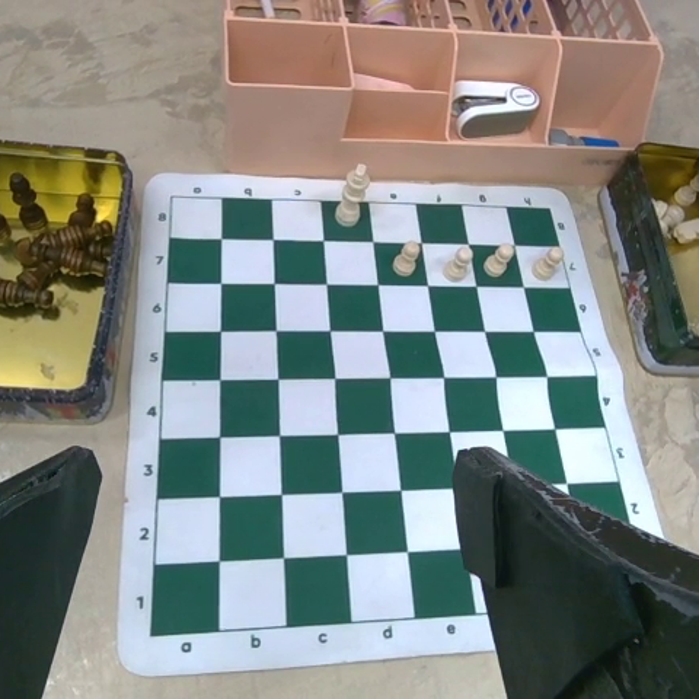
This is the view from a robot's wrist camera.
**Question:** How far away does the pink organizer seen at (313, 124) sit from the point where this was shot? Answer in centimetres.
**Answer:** about 43.3 cm

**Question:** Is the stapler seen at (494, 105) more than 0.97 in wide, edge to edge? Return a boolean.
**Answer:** true

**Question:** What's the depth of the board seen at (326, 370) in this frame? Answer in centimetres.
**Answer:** about 41.4 cm

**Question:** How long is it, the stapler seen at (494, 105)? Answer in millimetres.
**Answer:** about 63 mm

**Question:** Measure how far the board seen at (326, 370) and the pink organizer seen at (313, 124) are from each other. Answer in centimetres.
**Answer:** about 17.1 cm

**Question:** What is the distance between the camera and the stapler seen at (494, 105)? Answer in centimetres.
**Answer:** about 46.7 cm

